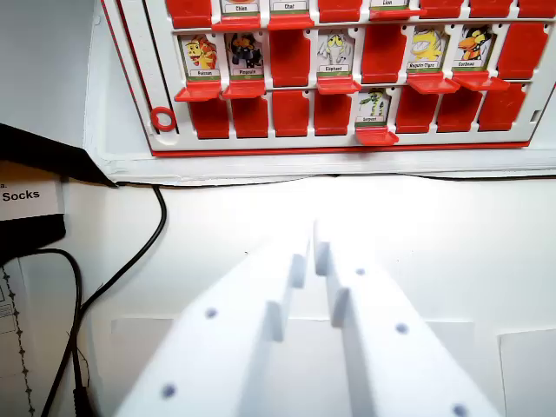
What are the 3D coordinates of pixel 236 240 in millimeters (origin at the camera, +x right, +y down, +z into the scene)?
(-37, 37, 260)

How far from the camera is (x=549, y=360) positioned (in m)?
0.234

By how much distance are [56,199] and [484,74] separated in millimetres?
358

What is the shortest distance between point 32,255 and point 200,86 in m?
0.215

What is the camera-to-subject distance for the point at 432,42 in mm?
206

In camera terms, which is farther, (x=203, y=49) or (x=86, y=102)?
(x=86, y=102)

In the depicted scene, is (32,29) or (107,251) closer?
(32,29)

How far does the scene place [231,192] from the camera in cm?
26.7

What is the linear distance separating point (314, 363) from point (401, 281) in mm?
97

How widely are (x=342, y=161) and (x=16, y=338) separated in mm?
320

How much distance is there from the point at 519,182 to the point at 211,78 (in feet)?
0.879

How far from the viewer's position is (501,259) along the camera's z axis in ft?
0.811

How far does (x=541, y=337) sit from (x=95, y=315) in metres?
0.366

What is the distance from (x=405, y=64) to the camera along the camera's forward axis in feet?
0.698

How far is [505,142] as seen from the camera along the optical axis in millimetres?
245

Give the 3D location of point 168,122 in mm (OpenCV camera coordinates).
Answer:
(-89, -60, 241)

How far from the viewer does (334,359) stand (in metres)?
0.240

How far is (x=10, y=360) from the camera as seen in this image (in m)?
0.252

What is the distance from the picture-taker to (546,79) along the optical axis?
0.214 metres

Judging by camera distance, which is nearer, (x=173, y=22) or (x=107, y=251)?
(x=173, y=22)

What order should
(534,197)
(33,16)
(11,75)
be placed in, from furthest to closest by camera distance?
1. (534,197)
2. (33,16)
3. (11,75)

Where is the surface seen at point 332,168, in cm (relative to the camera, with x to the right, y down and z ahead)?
(4.6, -2.4, 25.7)

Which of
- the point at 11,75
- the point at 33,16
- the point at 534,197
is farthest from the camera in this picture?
the point at 534,197
